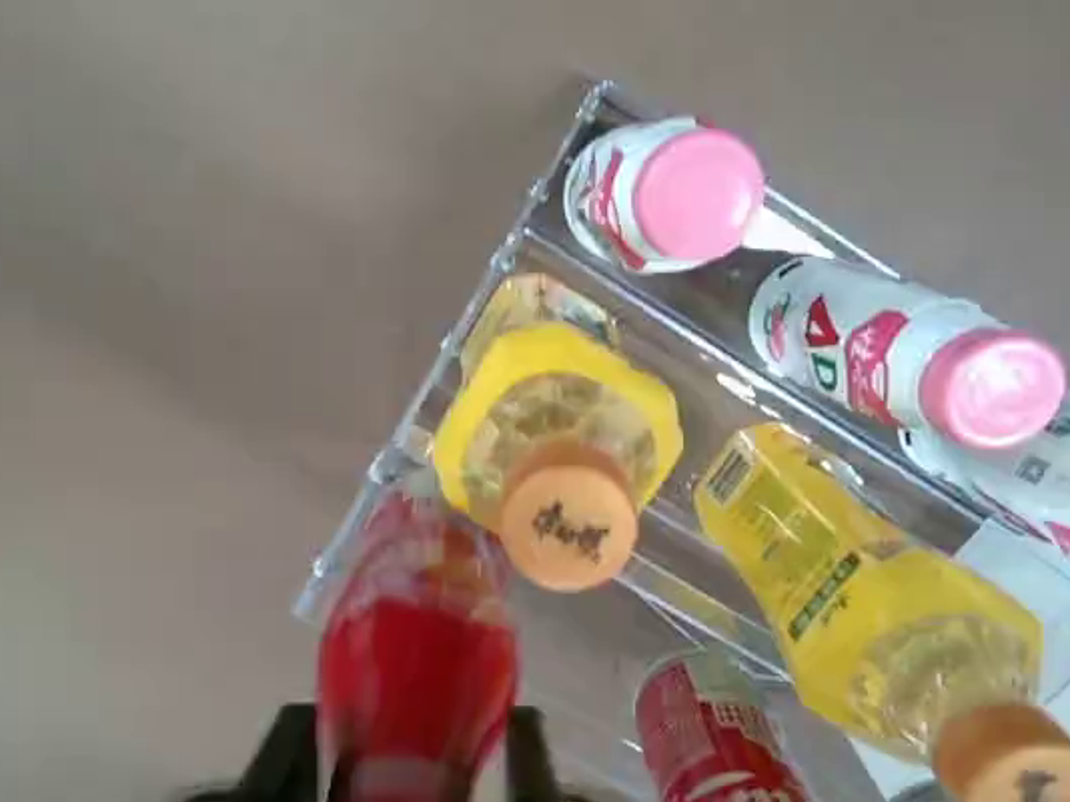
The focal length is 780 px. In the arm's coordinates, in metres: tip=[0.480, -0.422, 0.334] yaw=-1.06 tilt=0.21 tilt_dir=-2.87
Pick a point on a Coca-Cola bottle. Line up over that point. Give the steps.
Coca-Cola bottle: at (413, 692)
Where the gripper would land: (413, 744)
Offset right in the picture: about 0.001 m
Offset up in the picture: about 0.017 m
Picture right, in the arm's axes = (cos(yaw), sin(yaw)) = (cos(-1.06), sin(-1.06)) = (0.489, -0.872)
Picture up, in the arm's axes = (-sin(yaw), cos(yaw)) = (0.872, 0.489)
Move = offset right * picture right + offset up * picture up = 0.001 * (0.489, -0.872) + 0.017 * (0.872, 0.489) = (0.015, 0.007) m
Target = tip + move = (0.480, -0.422) + (0.015, 0.007) = (0.495, -0.415) m
Length of the move = sqrt(0.015^2 + 0.007^2) = 0.017 m
Already lined up (within 0.02 m)? 0.017 < 0.02, so yes
